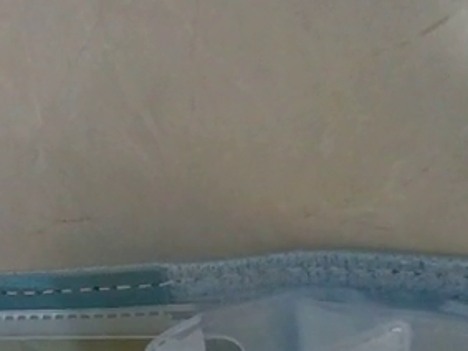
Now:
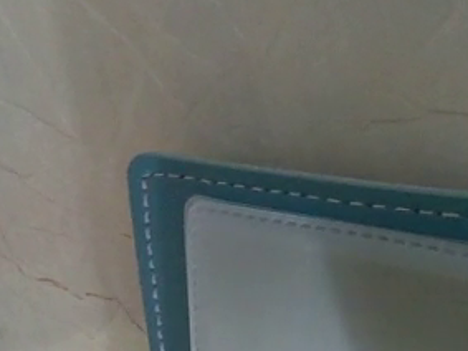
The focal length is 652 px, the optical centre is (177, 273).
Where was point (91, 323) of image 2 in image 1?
out of view
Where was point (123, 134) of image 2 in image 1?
out of view
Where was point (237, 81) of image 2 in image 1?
out of view
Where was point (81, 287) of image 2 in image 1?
out of view
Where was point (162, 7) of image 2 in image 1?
out of view
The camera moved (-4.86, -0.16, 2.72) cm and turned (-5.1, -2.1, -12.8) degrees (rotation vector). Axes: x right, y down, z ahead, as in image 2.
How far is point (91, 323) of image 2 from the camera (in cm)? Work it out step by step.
Match in image 1: out of view, so can't triangulate
Depth ≈ 15.6 cm
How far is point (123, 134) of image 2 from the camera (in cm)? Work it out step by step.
Match in image 1: out of view, so can't triangulate
Depth ≈ 12.7 cm
